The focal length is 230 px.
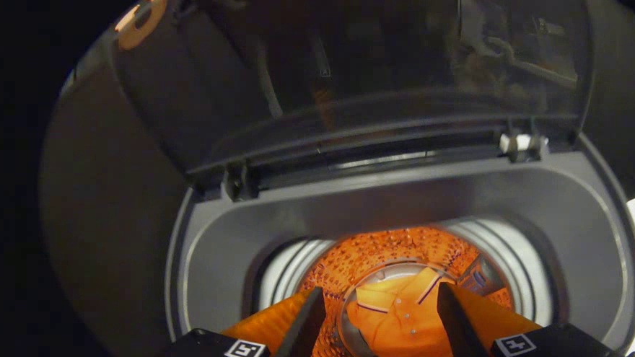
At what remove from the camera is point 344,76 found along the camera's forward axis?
0.505ft

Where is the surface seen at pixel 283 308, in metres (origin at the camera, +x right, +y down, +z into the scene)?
(-0.025, 0.084, 0.114)

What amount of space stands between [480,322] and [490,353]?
0.092ft

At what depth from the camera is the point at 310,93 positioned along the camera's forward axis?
169 millimetres

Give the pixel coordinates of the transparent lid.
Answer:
[358, 46]

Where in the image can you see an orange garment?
[395,331]

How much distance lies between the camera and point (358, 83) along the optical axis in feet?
0.512

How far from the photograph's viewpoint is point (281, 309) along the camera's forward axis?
0.112 metres

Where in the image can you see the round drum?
(410, 247)

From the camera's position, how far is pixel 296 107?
0.179 metres

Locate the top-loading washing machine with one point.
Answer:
(561,218)

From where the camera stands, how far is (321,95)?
0.554ft

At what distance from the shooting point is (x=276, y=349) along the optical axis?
2.81 inches

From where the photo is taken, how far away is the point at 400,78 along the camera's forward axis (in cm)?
14.6

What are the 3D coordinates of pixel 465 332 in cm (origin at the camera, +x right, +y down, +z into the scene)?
(6.1, 8.0, 6.5)
